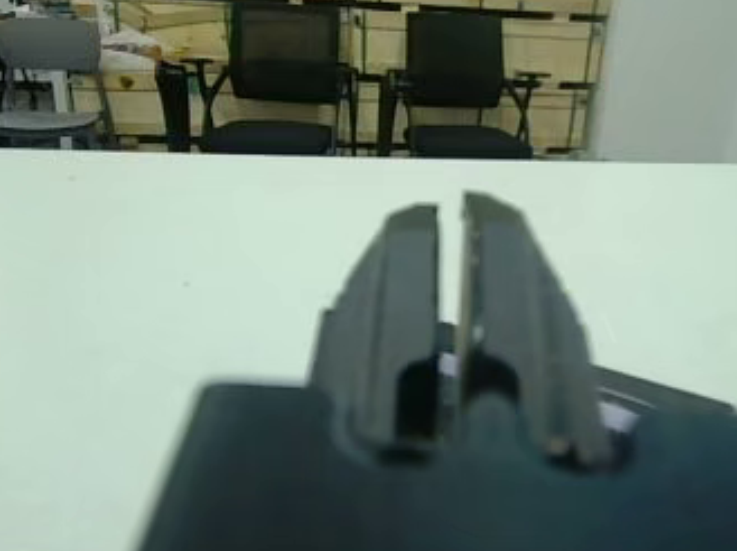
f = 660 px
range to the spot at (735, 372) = 27.0 centimetres
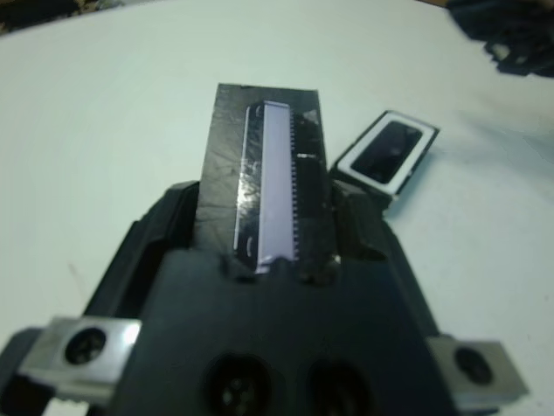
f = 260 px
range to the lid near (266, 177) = 9.8 centimetres
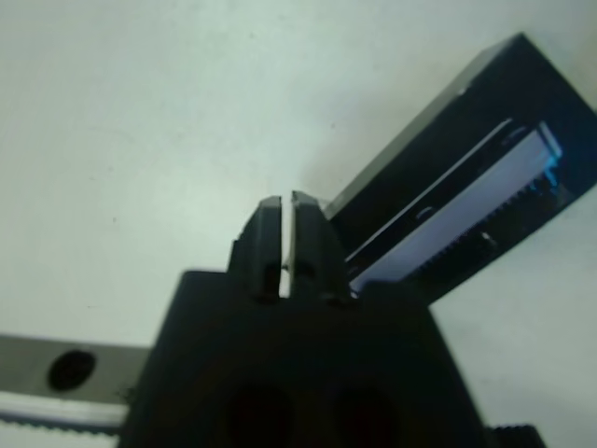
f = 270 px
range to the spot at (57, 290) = 20.7 centimetres
